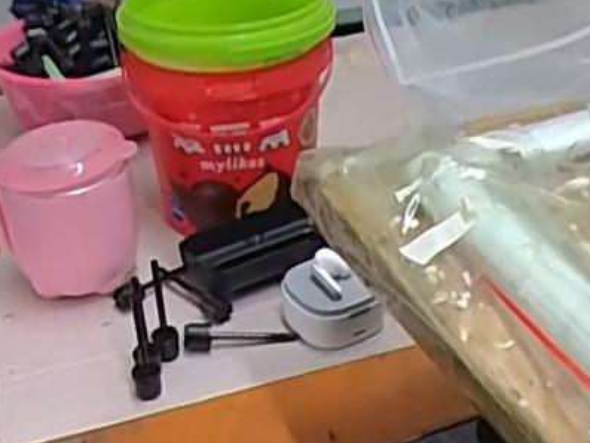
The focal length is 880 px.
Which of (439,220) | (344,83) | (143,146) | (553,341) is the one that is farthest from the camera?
(344,83)

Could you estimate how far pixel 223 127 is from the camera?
535 mm

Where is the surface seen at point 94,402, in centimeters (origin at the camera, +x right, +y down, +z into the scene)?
(-10.5, 9.5, 45.6)

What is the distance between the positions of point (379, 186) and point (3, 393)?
25.4 centimetres

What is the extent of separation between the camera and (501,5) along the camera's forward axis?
0.636m

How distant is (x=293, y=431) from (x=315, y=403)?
0.021 m

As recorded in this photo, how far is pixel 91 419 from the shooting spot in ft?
1.470

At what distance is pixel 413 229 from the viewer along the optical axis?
31.9 centimetres

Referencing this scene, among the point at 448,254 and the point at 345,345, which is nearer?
the point at 448,254

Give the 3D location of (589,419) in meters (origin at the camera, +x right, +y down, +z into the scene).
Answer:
(0.077, 0.052, 0.232)

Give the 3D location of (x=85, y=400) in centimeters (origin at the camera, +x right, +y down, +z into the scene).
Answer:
(-11.0, 9.4, 45.6)

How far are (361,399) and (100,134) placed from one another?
0.226 m

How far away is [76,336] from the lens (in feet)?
1.685

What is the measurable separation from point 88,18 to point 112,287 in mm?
258

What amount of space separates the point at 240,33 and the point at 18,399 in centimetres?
23.8

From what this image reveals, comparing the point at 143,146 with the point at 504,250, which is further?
the point at 143,146

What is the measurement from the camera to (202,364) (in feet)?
1.607

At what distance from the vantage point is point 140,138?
721 mm

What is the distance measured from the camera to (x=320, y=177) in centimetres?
37.0

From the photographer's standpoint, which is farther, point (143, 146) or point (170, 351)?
point (143, 146)

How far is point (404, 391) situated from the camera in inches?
17.84

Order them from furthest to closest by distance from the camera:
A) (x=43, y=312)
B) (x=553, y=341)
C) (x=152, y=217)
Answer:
(x=152, y=217) > (x=43, y=312) > (x=553, y=341)

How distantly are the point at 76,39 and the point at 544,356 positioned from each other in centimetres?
55.3
